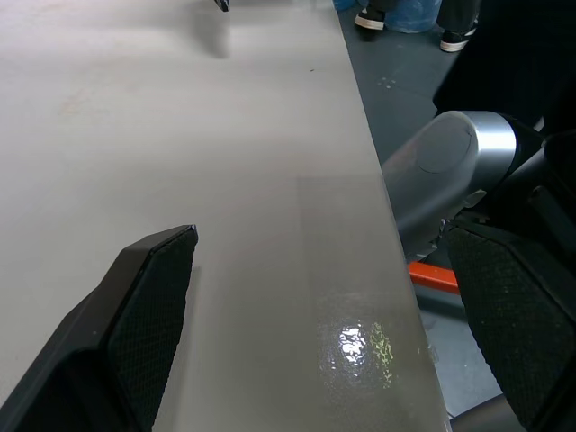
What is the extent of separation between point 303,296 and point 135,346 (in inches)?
2.12

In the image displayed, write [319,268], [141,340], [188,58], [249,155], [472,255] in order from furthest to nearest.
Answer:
[188,58] > [249,155] > [319,268] > [472,255] > [141,340]

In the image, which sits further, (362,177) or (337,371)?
(362,177)

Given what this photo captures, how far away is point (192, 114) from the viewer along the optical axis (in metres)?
0.160

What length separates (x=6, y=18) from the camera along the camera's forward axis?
0.231 metres

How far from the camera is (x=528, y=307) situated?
6.6 cm

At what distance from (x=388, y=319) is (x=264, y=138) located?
0.287 feet

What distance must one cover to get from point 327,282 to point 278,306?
0.017 meters

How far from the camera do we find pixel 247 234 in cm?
12.0

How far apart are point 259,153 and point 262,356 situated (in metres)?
0.080

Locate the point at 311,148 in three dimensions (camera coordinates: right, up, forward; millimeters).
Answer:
(9, 28, 144)

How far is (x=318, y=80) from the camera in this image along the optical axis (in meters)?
0.171

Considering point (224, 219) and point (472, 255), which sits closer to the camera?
point (472, 255)

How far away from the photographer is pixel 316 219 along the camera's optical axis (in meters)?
0.123

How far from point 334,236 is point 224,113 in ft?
0.262

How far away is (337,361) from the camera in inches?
3.72

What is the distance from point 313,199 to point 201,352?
0.063 meters

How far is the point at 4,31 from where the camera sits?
0.220m

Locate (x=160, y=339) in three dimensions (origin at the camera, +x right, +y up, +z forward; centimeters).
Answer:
(-2.7, -2.6, 7.3)

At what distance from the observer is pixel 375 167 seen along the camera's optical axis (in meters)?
0.136

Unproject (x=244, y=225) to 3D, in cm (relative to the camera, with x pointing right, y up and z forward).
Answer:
(-1.5, -0.3, 12.2)

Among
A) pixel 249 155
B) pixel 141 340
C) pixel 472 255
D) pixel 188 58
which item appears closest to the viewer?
pixel 141 340

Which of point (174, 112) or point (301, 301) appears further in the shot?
point (174, 112)
